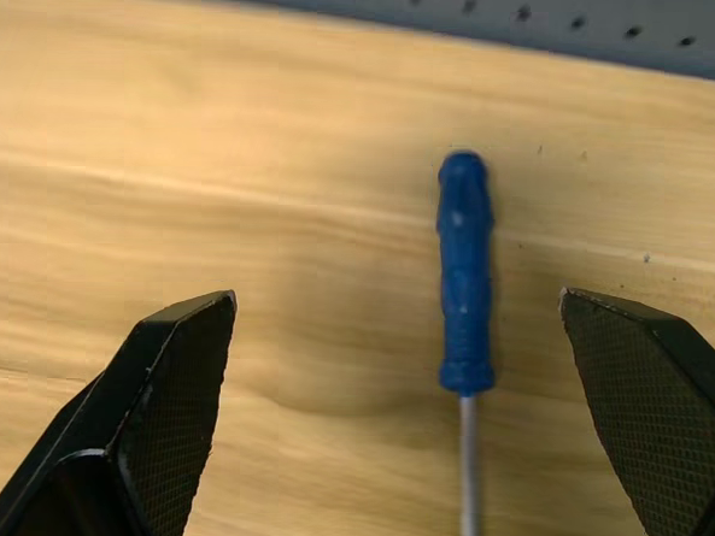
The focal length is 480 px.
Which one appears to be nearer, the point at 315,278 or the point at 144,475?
the point at 144,475

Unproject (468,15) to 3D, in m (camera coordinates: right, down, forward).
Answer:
(0.056, -0.128, 0.237)

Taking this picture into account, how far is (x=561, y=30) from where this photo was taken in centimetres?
23.5

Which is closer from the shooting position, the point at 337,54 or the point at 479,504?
the point at 479,504

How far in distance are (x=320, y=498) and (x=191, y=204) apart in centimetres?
11.7

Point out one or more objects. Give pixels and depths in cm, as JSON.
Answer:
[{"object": "blue handle", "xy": [464, 276], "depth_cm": 16.0}]

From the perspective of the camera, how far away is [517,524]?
5.44 inches

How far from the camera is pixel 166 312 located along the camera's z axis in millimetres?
80

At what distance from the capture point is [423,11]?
23.9 centimetres

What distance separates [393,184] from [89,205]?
119mm

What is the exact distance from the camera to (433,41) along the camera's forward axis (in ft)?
0.737

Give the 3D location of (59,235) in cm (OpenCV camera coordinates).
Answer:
(-11.3, -1.2, 17.8)

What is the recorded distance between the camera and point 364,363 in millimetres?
160

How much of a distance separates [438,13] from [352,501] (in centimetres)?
22.6

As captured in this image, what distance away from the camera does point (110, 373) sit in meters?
0.065

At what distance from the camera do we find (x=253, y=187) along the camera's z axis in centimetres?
18.8

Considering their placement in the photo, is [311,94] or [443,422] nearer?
[443,422]

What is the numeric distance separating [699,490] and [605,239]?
0.452 ft
